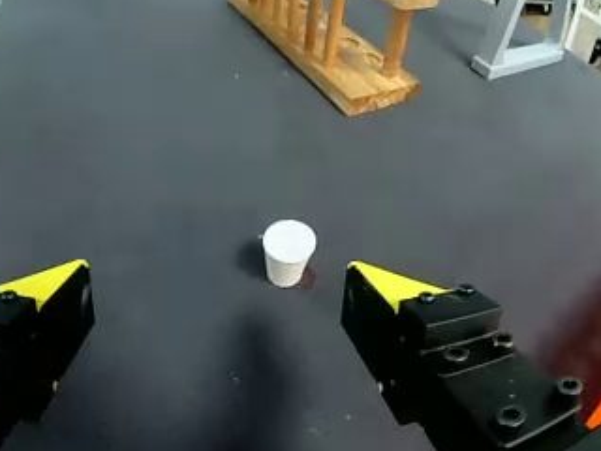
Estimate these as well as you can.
From this vantage point, how far off is the point at (136,100)? Roughly is fine. Write numbers in words.

Two hundred fifty-eight millimetres

From this vantage point, how far off is the point at (186,158)? Roughly is fine. Write numbers in words.

Two hundred twenty-six millimetres

From this vantage point, how far off is the point at (207,100)? Roughly is fine. Write numbers in words.

Two hundred sixty-six millimetres

From this vantage point, how far off is the point at (419,233)? Roughly is fine. Write numbers in words.

Two hundred eight millimetres

From this vantage point, how far off is the point at (367,421)? Roughly is fine. Write numbers in words.

One hundred forty-six millimetres

From this vantage point, how far off is the point at (414,203)? Roughly is fine. Write numbers in words.

Two hundred twenty-two millimetres

The point at (416,102): less than 530 millimetres from camera?

Yes

how far away is the point at (416,102) from the point at (367,421)
Roughly is fine. Write numbers in words.

Two hundred thirty millimetres

